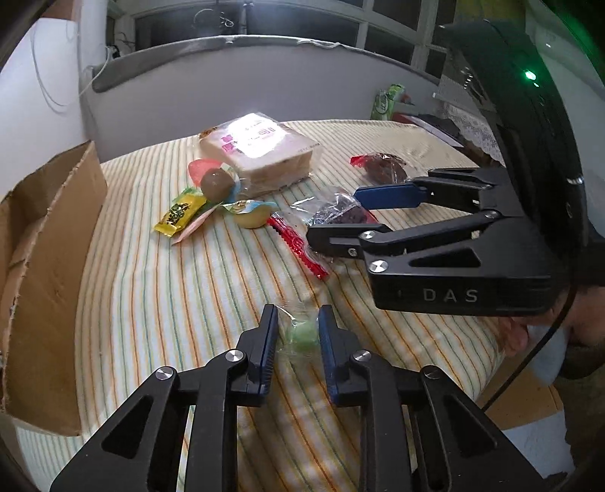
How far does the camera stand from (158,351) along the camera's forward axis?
0.341ft

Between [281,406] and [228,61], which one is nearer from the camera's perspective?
[281,406]

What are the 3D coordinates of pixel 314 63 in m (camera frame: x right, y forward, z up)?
(0.062, 0.615, 0.662)

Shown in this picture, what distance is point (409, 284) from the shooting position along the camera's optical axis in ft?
0.247

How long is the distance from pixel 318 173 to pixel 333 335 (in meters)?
0.190

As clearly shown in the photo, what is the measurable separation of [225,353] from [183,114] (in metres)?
0.761

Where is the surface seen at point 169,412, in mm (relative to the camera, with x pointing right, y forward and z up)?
(-39, 51, -49)

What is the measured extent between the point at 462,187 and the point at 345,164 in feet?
0.549

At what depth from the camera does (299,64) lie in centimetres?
60.3

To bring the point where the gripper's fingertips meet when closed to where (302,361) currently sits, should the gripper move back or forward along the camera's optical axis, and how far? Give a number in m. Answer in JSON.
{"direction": "back", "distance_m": 0.019}

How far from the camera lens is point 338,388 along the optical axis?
67mm

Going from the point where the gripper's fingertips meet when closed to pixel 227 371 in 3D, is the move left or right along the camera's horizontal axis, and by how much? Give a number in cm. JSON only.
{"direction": "left", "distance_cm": 2.3}

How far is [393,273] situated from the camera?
0.078 metres

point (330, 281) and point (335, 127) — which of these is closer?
point (330, 281)

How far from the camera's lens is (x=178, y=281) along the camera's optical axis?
13.6cm

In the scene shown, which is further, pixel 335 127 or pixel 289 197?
pixel 335 127

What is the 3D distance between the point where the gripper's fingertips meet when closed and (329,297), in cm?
2.3

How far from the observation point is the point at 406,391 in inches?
2.42

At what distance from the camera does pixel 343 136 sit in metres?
0.328

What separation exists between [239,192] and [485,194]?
0.174 metres

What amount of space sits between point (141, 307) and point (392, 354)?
0.153 meters

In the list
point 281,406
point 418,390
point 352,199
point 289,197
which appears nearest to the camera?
point 418,390

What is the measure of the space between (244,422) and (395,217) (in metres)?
0.196

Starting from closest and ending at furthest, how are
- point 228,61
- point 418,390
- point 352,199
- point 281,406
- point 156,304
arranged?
point 418,390 → point 281,406 → point 156,304 → point 352,199 → point 228,61

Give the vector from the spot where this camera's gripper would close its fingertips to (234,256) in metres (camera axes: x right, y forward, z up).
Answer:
(-0.042, 0.023, 0.032)

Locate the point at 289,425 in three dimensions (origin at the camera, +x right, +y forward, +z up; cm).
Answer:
(-0.3, 8.8, -8.1)

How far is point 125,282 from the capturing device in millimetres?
129
